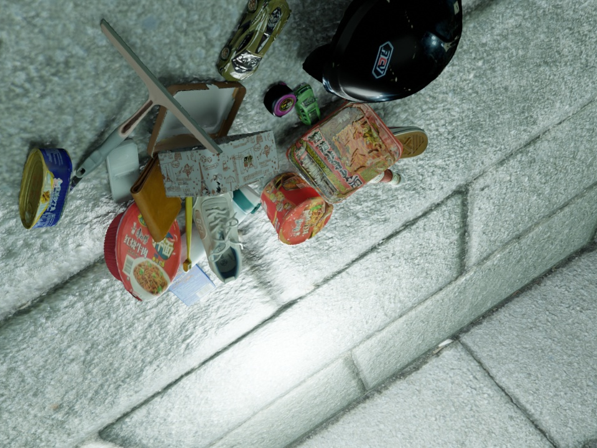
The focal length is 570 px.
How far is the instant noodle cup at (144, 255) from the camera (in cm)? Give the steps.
Opposite edges: (136, 204), (136, 298)
Actual size across the view ~ 17.7 cm
Apparent size = 298 - 204 = 94 px
Depth = focal length * actual size / apparent size = 570 * 17.7 / 94 = 107.3 cm
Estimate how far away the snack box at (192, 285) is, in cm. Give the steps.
Opposite edges: (177, 297), (207, 274)
Actual size across the view ~ 8.6 cm
Apparent size = sqrt((207 - 177)**2 + (297 - 274)**2) = 38 px
Depth = focal length * actual size / apparent size = 570 * 8.6 / 38 = 129.0 cm
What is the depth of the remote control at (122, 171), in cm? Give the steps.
Opposite edges: (122, 142), (128, 199)
Actual size across the view ~ 10.1 cm
Apparent size = sqrt((128 - 122)**2 + (199 - 142)**2) = 57 px
Depth = focal length * actual size / apparent size = 570 * 10.1 / 57 = 101.0 cm
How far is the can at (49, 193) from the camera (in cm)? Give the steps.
Opposite edges: (51, 148), (38, 227)
Actual size across the view ~ 12.8 cm
Apparent size = sqrt((51 - 38)**2 + (227 - 148)**2) = 80 px
Depth = focal length * actual size / apparent size = 570 * 12.8 / 80 = 91.2 cm
